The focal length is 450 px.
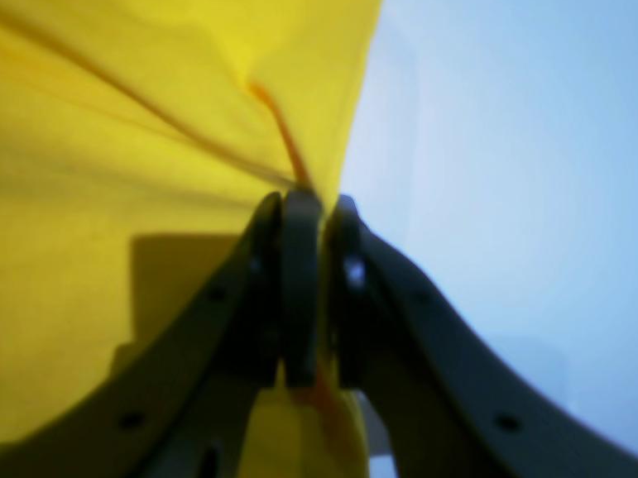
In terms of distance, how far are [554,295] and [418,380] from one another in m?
0.121

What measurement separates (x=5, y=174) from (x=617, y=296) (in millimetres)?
208

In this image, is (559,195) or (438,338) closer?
(438,338)

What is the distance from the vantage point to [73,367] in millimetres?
130

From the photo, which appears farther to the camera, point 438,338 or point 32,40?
point 32,40

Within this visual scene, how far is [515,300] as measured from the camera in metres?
0.164

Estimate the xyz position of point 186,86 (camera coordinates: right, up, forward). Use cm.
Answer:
(-3.6, 4.2, 12.7)

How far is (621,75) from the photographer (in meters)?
0.164

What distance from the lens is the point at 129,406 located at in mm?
58

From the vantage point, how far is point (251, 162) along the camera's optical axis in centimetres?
13.0

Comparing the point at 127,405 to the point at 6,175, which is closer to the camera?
the point at 127,405

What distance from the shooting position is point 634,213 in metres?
0.169

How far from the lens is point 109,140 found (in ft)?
0.415

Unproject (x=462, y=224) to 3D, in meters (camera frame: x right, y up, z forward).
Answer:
(0.050, 0.005, 0.160)

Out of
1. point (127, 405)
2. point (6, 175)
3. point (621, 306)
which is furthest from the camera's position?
point (621, 306)

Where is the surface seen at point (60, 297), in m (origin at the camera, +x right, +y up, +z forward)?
(-0.073, -0.017, 0.128)

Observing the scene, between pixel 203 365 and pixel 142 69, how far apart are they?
0.094m

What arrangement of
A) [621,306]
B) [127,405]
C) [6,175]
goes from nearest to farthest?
[127,405] → [6,175] → [621,306]

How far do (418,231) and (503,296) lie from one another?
0.040 metres

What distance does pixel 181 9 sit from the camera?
5.06 inches

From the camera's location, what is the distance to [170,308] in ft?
0.431

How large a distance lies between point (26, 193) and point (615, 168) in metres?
0.194

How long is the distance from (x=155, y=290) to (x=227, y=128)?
0.051 metres
